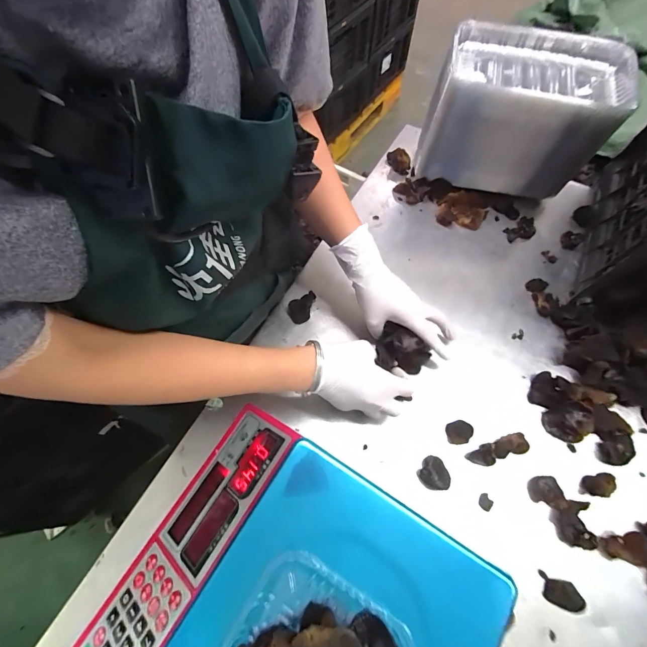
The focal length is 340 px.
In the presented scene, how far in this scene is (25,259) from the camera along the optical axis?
17.3 centimetres

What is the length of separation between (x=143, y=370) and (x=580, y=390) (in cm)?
50.6

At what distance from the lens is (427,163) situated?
597mm

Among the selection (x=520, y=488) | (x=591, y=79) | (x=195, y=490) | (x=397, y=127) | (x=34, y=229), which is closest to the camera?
(x=34, y=229)

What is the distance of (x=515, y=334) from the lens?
0.505 metres

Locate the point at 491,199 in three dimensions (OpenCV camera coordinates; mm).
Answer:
(284, -209, 598)

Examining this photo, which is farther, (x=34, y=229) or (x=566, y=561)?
(x=566, y=561)

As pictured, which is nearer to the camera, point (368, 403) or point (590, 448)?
point (368, 403)

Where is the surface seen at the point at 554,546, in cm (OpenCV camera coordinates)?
(26.2, 25.3, 39.8)

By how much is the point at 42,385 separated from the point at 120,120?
0.197 m

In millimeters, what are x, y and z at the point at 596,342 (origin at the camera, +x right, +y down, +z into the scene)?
(354, 25, 462)

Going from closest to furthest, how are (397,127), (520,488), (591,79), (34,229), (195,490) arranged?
(34,229) < (195,490) < (520,488) < (591,79) < (397,127)

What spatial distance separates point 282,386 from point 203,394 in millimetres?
77

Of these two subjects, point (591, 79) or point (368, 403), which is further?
point (591, 79)

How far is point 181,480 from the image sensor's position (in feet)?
1.359

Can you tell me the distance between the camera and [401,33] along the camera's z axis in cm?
167.2

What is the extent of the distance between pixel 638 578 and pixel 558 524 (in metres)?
0.090

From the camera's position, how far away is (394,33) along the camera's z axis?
5.456 feet

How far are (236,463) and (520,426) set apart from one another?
356 mm

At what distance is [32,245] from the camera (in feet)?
0.564

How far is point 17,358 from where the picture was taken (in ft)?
0.699

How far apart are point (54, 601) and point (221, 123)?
4.505 ft

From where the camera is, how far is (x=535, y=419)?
1.503 ft
